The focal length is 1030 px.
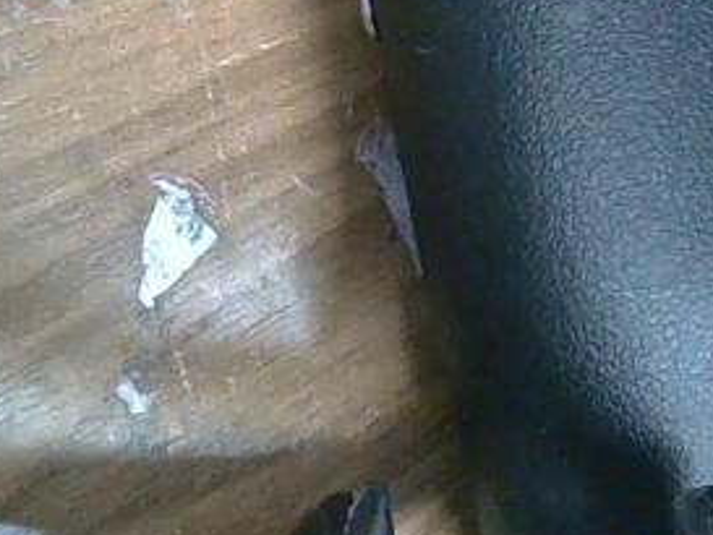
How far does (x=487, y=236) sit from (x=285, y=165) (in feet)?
0.06

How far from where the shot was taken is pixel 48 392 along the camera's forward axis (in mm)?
79

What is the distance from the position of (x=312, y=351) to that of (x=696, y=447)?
0.04m

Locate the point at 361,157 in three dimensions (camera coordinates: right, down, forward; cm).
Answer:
(0.1, -1.0, 9.4)

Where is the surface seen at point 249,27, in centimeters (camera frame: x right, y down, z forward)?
(-0.9, -2.0, 8.4)

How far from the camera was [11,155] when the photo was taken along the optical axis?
0.07 metres

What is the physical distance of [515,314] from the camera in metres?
0.09

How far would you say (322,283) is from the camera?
3.69 inches

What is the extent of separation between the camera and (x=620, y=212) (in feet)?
0.28

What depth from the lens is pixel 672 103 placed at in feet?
0.27

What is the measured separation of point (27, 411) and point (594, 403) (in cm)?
4.6

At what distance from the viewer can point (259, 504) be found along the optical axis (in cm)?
9.3

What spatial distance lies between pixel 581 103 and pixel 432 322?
0.03m

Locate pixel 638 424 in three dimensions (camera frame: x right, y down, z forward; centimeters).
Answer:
(2.6, 1.4, 9.2)

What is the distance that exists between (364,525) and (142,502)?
0.060 ft

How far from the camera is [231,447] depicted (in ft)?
0.30

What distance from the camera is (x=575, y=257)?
3.33 inches
